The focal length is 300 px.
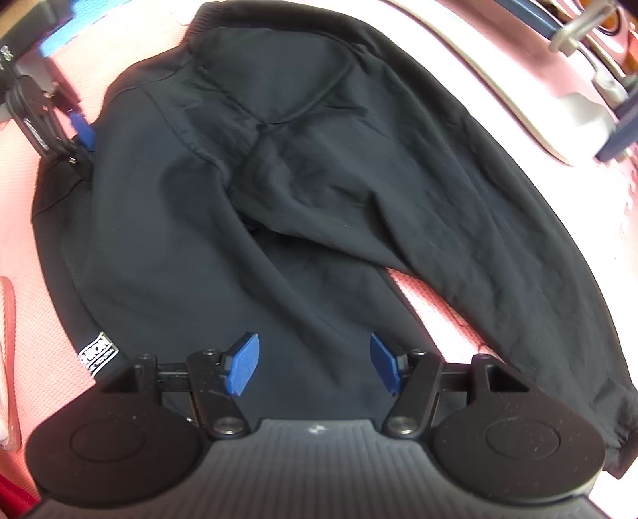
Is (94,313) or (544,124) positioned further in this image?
(544,124)

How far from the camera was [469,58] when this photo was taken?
1.011 ft

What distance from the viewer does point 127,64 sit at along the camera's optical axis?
28.2 centimetres

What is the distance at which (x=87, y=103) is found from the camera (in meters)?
0.27

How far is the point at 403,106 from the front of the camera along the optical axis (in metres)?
0.25

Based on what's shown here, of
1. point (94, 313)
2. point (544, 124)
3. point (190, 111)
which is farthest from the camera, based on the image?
point (544, 124)

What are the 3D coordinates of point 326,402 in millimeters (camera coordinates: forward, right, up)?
(212, 6, -100)

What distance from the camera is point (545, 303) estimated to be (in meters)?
0.23

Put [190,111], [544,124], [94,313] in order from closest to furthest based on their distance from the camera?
[94,313], [190,111], [544,124]

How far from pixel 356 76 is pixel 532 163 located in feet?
0.79

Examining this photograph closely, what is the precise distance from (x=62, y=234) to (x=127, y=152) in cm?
10.7

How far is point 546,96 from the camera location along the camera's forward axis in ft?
1.04

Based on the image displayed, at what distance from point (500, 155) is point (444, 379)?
0.893 feet

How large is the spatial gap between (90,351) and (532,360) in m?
0.41

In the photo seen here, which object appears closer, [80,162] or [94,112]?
[80,162]

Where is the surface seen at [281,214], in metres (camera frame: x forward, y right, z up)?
(0.217, -0.028, 0.041)

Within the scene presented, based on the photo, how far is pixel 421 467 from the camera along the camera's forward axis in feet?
0.14

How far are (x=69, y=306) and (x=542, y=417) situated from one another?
32.3 cm

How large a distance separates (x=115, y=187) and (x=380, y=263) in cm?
22.9

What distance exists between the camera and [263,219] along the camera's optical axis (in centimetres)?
22.0

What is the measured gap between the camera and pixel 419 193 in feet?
0.79

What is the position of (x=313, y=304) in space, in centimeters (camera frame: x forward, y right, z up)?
(22.2, -0.4, -2.5)

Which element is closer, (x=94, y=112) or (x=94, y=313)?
(x=94, y=313)
